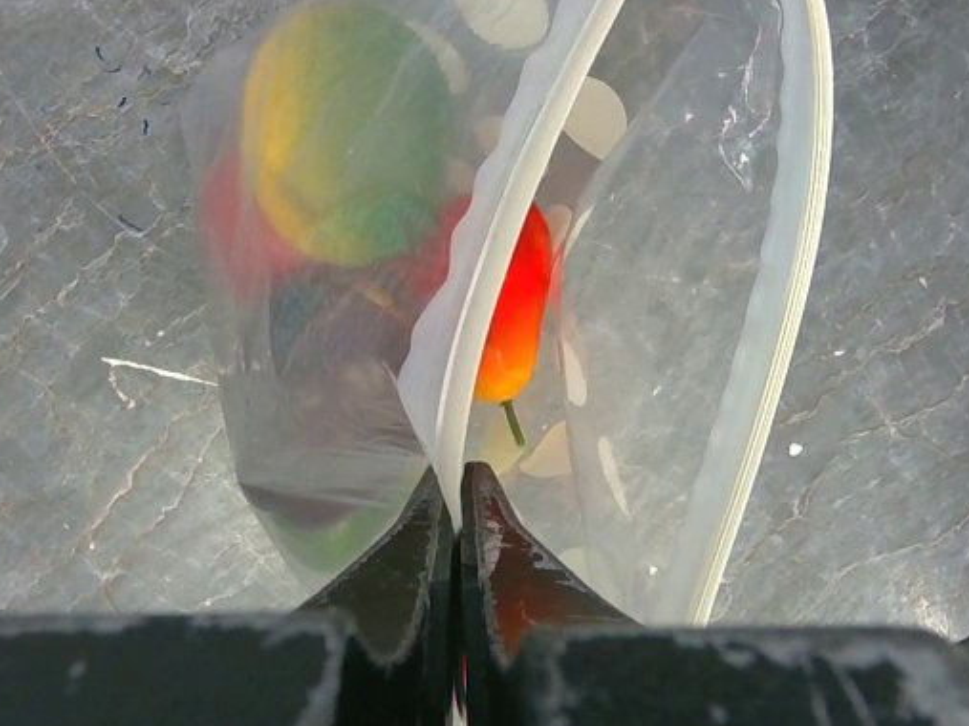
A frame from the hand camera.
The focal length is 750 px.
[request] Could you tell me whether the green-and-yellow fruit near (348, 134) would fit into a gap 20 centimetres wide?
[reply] yes
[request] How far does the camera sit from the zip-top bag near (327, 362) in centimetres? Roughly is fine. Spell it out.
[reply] thirty-three centimetres
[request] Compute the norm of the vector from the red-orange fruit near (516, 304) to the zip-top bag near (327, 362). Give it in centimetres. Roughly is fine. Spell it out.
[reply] ten centimetres
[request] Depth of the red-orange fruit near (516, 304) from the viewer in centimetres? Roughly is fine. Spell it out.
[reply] twenty-seven centimetres
